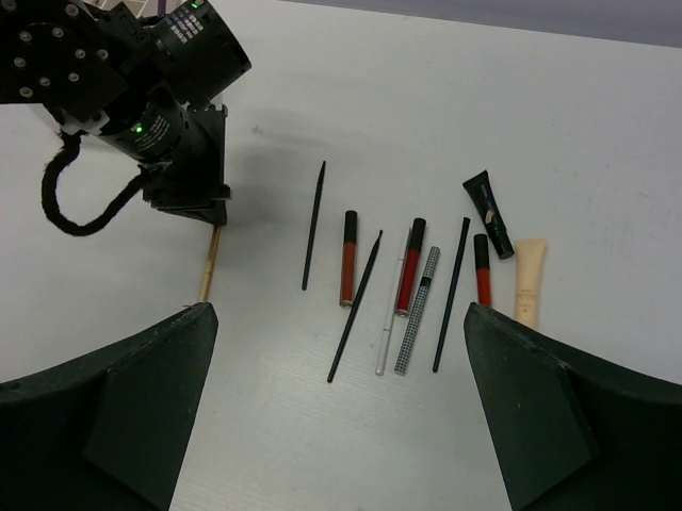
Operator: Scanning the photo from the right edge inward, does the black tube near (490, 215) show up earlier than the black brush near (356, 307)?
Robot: yes
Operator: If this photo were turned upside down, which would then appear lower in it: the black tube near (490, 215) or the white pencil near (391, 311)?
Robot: the black tube
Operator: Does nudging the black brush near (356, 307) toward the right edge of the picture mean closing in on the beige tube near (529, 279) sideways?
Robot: yes
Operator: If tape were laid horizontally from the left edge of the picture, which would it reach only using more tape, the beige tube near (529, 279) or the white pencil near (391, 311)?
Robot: the beige tube
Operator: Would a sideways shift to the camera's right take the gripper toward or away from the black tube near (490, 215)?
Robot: toward
